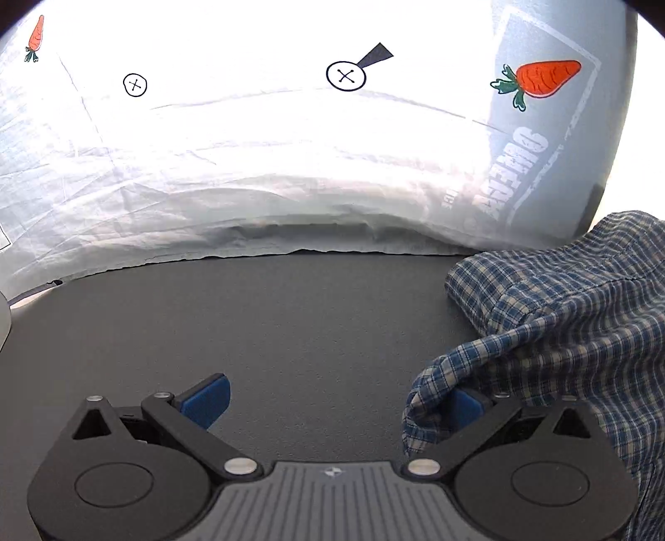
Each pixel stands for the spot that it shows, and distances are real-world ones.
Point (144, 343) from point (224, 368), distance?
Answer: ~0.095 metres.
What distance separates point (310, 201) from the camera?
Answer: ~0.276 metres.
How far from point (353, 449) is point (252, 52)?
Answer: ~0.276 metres.
What's the range from the camera to point (144, 343)?
Answer: ~0.246 metres.
